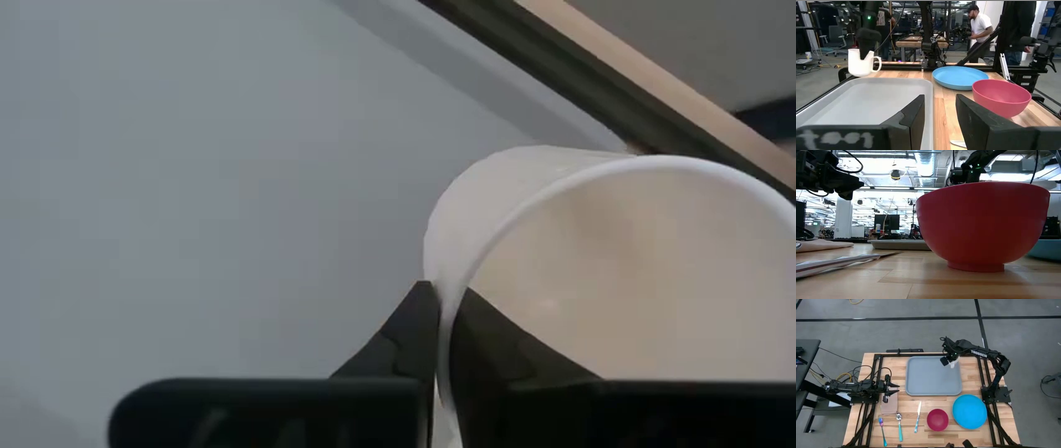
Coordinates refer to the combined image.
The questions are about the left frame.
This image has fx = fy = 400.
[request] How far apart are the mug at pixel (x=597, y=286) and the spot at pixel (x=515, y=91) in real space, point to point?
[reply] 11.2 centimeters
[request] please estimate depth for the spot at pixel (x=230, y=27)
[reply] 22.1 centimeters
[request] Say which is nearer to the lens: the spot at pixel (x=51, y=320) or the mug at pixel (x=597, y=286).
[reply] the mug at pixel (x=597, y=286)
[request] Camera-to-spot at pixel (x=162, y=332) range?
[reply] 23.1 centimeters
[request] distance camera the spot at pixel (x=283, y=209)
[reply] 21.8 centimeters
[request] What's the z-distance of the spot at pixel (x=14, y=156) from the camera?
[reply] 23.3 centimeters
